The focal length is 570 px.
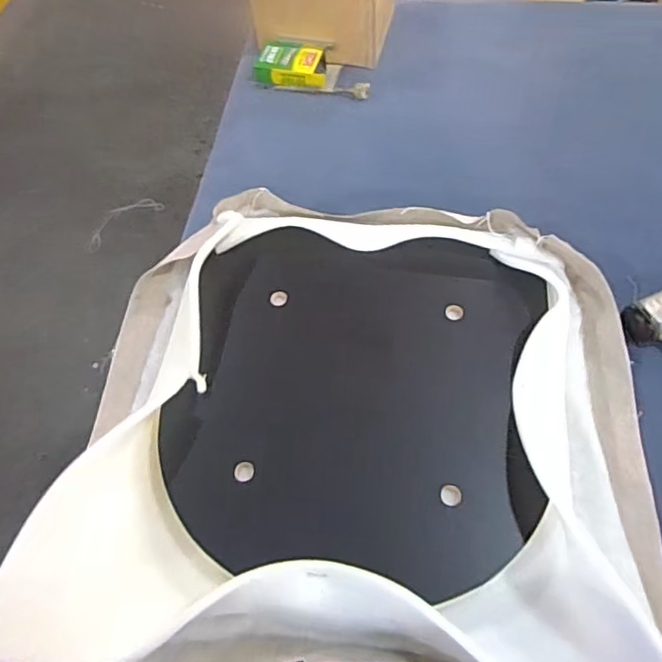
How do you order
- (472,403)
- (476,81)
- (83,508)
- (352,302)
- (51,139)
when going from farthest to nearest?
(51,139) → (476,81) → (352,302) → (472,403) → (83,508)

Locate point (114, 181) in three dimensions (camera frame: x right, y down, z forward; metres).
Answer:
(-0.745, -0.516, 1.937)

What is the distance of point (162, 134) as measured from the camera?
79.16 inches

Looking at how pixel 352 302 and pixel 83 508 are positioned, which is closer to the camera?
pixel 83 508

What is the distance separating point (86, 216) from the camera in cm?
188.9

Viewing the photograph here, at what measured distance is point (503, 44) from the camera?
1.041m

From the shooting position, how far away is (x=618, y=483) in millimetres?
645

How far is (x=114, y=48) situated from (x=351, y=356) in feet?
6.993

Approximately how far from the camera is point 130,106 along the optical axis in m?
2.068

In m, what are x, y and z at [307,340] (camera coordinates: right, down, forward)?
(-0.029, 0.010, 0.700)

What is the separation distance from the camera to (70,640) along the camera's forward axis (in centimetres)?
53.4

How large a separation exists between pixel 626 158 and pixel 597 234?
0.413 feet

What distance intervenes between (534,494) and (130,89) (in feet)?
6.904

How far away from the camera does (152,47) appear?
7.276ft

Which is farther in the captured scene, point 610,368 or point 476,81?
point 476,81

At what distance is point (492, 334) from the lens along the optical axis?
2.216ft

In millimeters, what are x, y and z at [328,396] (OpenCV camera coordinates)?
(-2, 76, 666)

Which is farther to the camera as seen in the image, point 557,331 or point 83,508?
point 557,331

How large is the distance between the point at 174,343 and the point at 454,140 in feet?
1.848

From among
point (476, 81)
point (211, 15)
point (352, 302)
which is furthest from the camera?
point (211, 15)

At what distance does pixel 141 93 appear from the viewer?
210.2 cm

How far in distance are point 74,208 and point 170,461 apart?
154.2cm

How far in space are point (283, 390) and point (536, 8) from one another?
97.3cm
